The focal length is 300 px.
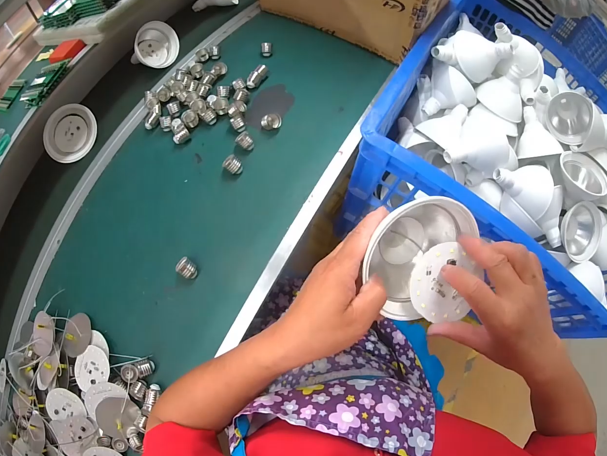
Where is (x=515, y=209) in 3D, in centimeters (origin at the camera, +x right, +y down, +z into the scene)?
(38.4, -4.4, 44.6)

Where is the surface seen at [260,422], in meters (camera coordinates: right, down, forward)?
(-0.044, 0.188, 0.246)

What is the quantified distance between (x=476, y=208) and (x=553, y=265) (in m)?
0.16

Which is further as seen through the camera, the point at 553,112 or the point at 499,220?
the point at 553,112

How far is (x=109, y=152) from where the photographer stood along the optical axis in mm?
461

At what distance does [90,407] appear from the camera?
284 mm

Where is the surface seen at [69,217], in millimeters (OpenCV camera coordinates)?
(-430, -30, 427)

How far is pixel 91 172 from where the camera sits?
0.45m

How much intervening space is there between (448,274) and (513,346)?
0.09 m

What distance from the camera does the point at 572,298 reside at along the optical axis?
333mm

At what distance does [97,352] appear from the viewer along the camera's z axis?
0.33 metres

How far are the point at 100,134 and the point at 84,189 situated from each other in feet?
0.40

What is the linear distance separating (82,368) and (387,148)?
1.738 ft

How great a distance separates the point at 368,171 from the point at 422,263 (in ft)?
0.88

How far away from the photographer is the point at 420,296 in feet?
0.80

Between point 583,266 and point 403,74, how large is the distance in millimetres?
495

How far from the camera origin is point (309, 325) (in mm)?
210

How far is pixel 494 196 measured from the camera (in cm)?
52.0

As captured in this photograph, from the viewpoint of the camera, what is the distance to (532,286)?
7.19 inches
